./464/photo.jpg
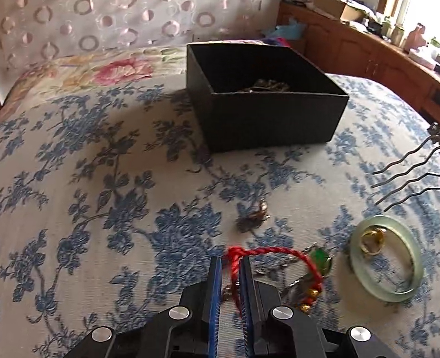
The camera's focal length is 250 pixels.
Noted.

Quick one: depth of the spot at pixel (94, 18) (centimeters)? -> 143.3 centimeters
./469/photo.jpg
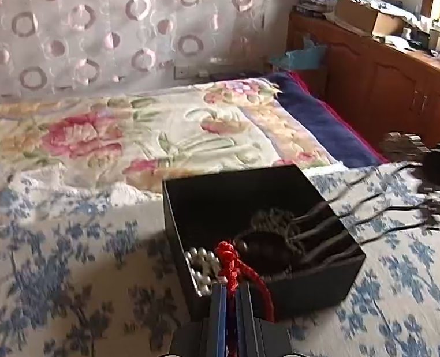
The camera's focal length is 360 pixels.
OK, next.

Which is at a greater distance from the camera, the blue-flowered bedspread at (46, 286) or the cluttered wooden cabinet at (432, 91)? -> the cluttered wooden cabinet
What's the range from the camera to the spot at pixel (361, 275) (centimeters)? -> 29.5 centimeters
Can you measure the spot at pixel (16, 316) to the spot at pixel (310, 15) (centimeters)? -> 221.7 centimeters
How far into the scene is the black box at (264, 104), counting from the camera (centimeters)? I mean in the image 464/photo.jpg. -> 18.4 centimeters
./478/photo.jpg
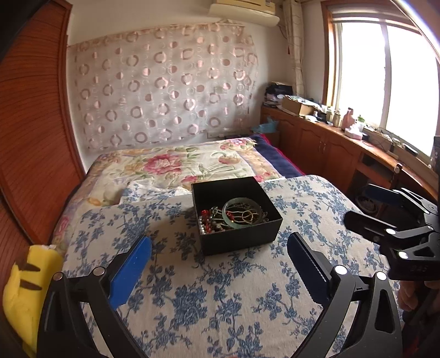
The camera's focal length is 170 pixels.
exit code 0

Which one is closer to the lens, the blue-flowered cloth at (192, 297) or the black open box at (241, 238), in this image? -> the blue-flowered cloth
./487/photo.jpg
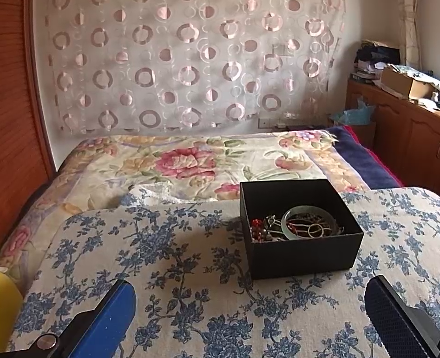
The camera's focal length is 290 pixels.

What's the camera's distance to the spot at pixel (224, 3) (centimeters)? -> 177.7 centimeters
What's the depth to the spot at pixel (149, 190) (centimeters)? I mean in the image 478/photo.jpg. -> 84.1 centimeters
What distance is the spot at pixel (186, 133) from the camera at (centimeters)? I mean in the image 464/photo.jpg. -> 22.9 centimeters
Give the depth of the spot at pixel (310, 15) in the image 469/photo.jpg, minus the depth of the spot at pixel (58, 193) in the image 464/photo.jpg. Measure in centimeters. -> 183.2 centimeters
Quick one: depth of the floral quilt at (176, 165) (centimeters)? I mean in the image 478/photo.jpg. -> 110.7 centimeters
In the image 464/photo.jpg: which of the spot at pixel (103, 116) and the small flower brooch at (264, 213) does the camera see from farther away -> the spot at pixel (103, 116)
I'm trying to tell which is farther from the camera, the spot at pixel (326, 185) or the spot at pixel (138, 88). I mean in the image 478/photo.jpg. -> the spot at pixel (138, 88)
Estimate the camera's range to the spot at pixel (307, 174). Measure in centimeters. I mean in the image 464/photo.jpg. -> 20.4 centimeters
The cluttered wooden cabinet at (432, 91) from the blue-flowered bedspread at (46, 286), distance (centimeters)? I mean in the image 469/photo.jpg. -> 153.3 centimeters
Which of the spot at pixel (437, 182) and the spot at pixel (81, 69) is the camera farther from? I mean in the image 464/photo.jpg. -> the spot at pixel (81, 69)
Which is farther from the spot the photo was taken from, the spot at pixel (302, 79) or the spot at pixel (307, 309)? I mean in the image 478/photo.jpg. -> the spot at pixel (302, 79)
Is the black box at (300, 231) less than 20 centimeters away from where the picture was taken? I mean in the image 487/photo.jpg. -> nope
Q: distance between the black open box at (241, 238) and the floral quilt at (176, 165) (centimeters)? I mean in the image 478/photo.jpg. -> 94.9 centimeters
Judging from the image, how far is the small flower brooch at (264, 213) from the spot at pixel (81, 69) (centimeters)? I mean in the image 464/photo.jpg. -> 122.2 centimeters
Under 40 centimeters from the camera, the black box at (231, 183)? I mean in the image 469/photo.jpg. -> yep
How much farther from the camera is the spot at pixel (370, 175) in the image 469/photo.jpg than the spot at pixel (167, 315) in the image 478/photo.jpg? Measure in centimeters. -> 26.2 centimeters
